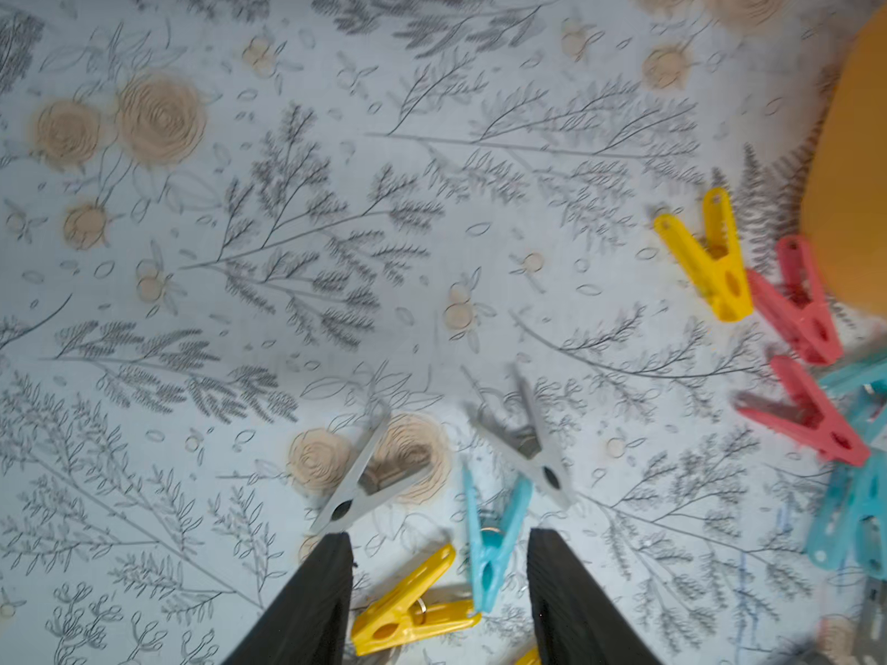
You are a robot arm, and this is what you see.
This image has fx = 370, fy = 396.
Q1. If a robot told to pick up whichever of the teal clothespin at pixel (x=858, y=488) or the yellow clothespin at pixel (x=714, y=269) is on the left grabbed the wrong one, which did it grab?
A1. The teal clothespin.

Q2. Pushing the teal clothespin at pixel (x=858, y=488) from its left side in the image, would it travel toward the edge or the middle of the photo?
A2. The edge.

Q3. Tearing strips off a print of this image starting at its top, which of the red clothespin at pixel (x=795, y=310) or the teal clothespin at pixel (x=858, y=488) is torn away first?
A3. The red clothespin.

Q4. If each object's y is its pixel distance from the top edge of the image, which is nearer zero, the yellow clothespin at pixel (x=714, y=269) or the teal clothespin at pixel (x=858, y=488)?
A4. The yellow clothespin.

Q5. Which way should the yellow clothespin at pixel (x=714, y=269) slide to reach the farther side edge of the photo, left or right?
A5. Left.

